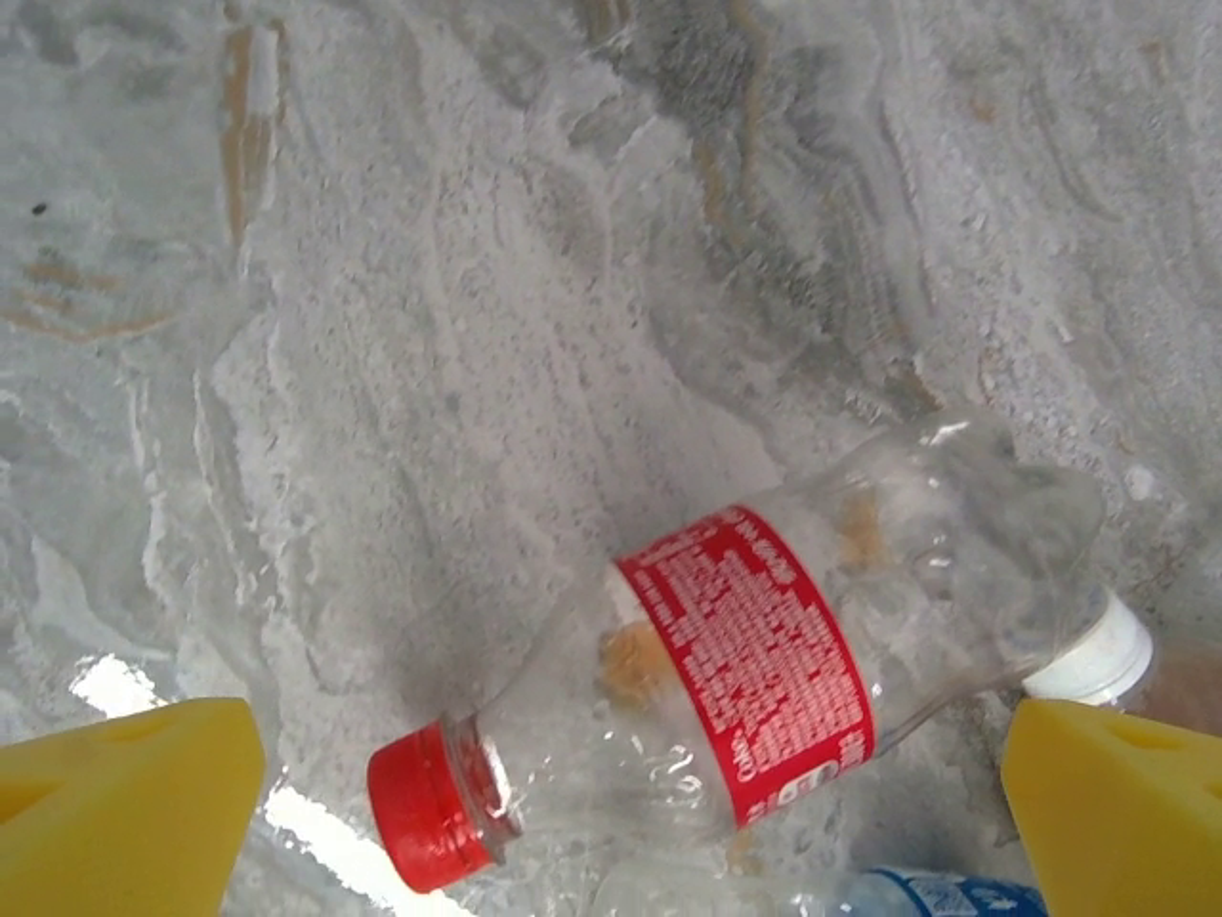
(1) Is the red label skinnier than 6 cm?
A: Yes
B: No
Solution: A
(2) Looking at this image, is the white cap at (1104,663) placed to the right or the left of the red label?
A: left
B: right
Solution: B
